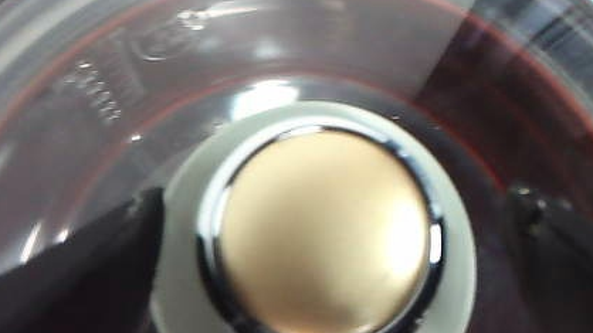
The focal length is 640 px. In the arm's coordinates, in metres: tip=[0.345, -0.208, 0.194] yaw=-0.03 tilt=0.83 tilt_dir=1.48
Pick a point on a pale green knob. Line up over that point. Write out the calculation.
Pale green knob: at (322, 247)
Where the gripper would land: (335, 206)
Offset right in the image ≈ -0.003 m
Offset up in the image ≈ -0.012 m
Image right, in the arm's axes = (cos(yaw), sin(yaw)) = (cos(-0.03), sin(-0.03)) = (1.000, -0.030)
Image up, in the arm's axes = (-sin(yaw), cos(yaw)) = (0.030, 1.000)
Move = offset right · image right + offset up · image up = -0.003 · (1.000, -0.030) + (-0.012) · (0.030, 1.000) = (-0.003, -0.012) m
New position = tip + move = (0.345, -0.208) + (-0.003, -0.012) = (0.342, -0.220) m
Distance to move = √((-0.003)² + (-0.012)²) = 0.012 m
Lined up to begin with (within 0.02 m)? 0.012 < 0.02, so yes
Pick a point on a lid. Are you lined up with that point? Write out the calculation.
Lid: at (297, 6)
Where the gripper would land: (335, 206)
Offset right in the image ≈ -0.009 m
Offset up in the image ≈ 0.086 m
Image right, in the arm's axes = (cos(yaw), sin(yaw)) = (cos(-0.03), sin(-0.03)) = (1.000, -0.030)
Image up, in the arm's axes = (-sin(yaw), cos(yaw)) = (0.030, 1.000)
Move = offset right · image right + offset up · image up = -0.009 · (1.000, -0.030) + 0.086 · (0.030, 1.000) = (-0.006, 0.086) m
New position = tip + move = (0.345, -0.208) + (-0.006, 0.086) = (0.339, -0.122) m
Distance to move = √((-0.006)² + 0.086²) = 0.086 m
Lined up (within 0.02 m)? 0.086 ≥ 0.02, so no
